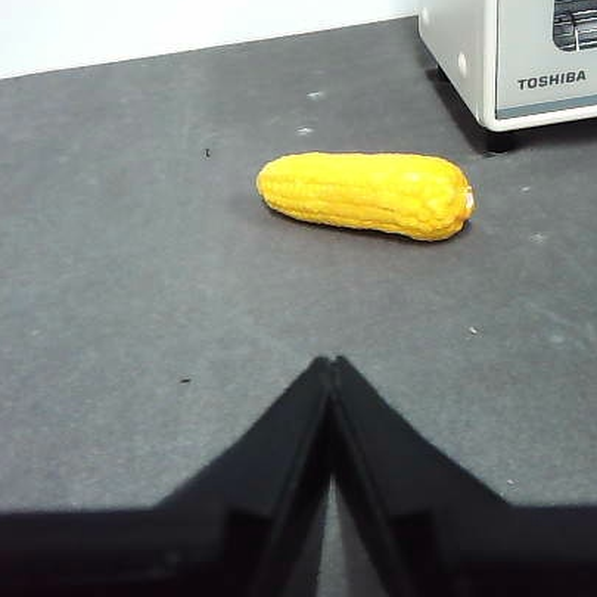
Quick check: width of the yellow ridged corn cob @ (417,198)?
4.2cm
